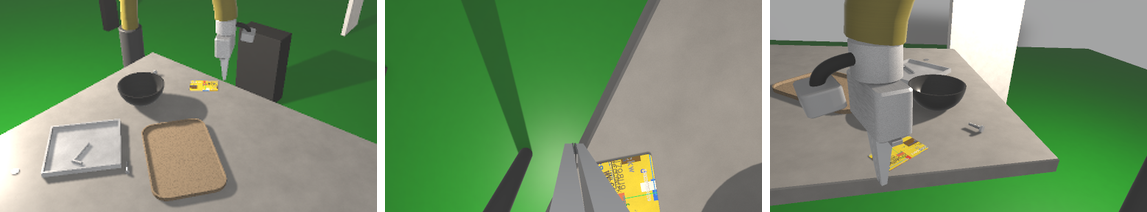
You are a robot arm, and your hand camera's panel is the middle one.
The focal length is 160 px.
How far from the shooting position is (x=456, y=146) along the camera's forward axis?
100.3 cm

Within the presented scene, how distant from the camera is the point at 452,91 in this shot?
0.947 meters

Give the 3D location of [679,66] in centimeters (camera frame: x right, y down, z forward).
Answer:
(8.8, -3.3, 14.2)

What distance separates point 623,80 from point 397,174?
157.6cm

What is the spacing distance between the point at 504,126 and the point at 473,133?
0.208m

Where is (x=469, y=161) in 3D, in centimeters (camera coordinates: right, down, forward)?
(-69.5, 36.7, 102.5)

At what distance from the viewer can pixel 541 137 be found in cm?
103.4

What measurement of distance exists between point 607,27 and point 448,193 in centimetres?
149.4

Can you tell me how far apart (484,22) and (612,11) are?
75.6 cm

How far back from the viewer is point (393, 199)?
102.9cm

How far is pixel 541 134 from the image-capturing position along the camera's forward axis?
1.031 m

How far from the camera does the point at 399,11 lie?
33.59 inches

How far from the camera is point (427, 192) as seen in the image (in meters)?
1.038

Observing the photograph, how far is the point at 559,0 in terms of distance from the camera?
0.914m

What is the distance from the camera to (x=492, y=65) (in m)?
0.941

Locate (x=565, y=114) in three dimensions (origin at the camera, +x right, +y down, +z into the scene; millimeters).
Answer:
(-56, 49, 1021)
